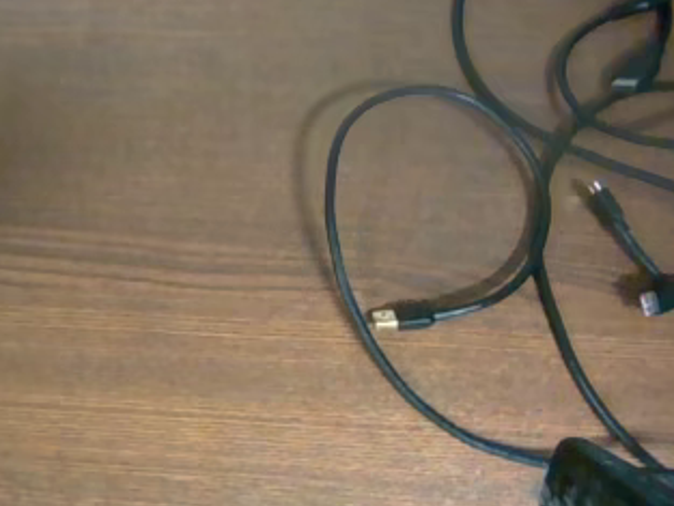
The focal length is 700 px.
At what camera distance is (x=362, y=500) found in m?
0.37

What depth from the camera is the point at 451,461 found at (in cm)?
38.7

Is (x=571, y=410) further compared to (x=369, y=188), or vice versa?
(x=369, y=188)

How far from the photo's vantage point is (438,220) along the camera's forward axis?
439 millimetres

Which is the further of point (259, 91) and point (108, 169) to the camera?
point (259, 91)

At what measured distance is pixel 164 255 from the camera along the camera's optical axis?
0.40 m

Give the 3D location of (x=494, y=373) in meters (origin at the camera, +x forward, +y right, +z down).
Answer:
(0.409, 0.083, 0.066)

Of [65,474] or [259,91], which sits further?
[259,91]

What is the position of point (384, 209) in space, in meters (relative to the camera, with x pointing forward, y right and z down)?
(0.436, 0.026, -0.026)

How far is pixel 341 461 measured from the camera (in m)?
0.38

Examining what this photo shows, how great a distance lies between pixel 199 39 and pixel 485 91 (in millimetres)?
191

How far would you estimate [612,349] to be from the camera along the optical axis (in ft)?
1.40

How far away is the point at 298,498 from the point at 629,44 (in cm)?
37.3

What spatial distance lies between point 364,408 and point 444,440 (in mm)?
44

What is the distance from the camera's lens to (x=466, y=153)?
460 millimetres

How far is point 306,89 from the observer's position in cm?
45.9

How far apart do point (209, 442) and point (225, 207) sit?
138mm
